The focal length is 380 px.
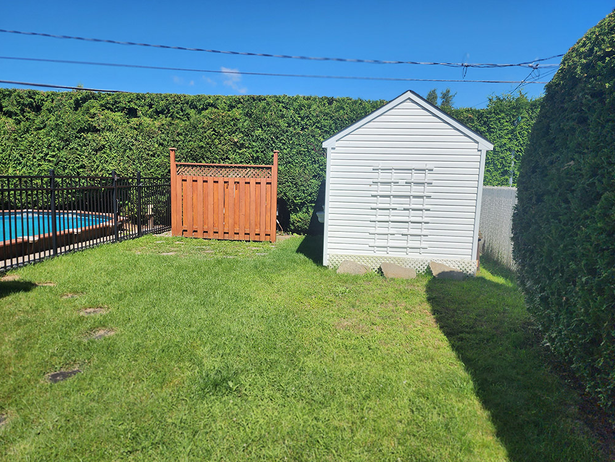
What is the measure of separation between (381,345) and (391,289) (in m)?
2.23

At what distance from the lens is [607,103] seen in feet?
10.0

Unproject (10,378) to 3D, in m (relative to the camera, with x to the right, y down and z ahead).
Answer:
(-2.46, 1.22, 3.10)

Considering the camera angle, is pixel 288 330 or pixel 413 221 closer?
pixel 288 330

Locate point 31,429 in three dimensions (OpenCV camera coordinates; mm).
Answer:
(-1864, 1337, 2531)

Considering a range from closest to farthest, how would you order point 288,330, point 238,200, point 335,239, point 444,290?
point 288,330 → point 444,290 → point 335,239 → point 238,200

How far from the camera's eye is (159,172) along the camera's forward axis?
11.8 meters

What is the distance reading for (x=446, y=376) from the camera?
11.3ft

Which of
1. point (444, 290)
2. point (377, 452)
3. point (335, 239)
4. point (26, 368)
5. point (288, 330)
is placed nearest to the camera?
point (377, 452)

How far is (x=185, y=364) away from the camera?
3428 mm

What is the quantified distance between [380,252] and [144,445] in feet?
18.6

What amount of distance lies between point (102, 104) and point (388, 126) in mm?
9698

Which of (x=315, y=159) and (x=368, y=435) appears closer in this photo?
(x=368, y=435)

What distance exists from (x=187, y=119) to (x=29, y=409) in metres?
10.4

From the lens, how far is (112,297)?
5136 millimetres

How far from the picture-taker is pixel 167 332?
4070 mm

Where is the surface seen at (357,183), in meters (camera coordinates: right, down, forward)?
(0.97, -0.93, 7.34)

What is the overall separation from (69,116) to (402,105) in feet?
35.3

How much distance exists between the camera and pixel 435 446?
8.36 ft

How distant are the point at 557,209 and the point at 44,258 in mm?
8026

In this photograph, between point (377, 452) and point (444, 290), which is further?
point (444, 290)

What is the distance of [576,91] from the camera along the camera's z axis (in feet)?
11.9

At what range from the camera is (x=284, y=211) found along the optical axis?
1191 centimetres
